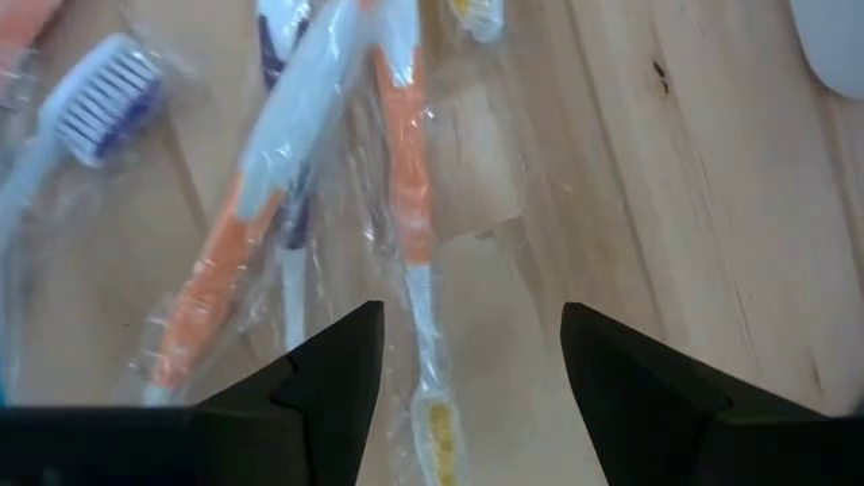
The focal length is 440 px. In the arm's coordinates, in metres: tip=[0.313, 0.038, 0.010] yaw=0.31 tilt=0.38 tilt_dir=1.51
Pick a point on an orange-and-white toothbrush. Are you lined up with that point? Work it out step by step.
Orange-and-white toothbrush: pixel (411, 231)
Where the gripper would land: (457, 306)
Offset right in the picture ≈ -0.014 m
Offset up in the picture ≈ 0.021 m
Picture right, in the arm's axes = (cos(yaw), sin(yaw)) = (cos(0.31), sin(0.31)) = (0.952, 0.305)
Picture up, in the arm's axes = (-sin(yaw), cos(yaw)) = (-0.305, 0.952)
Move = offset right × picture right + offset up × picture up = -0.014 × (0.952, 0.305) + 0.021 × (-0.305, 0.952) = (-0.020, 0.016) m
New position = tip + move = (0.313, 0.038) + (-0.020, 0.016) = (0.293, 0.054) m
Distance to move = √((-0.020)² + 0.016²) = 0.026 m
Lined up (within 0.02 m)? 0.026 ≥ 0.02, so no
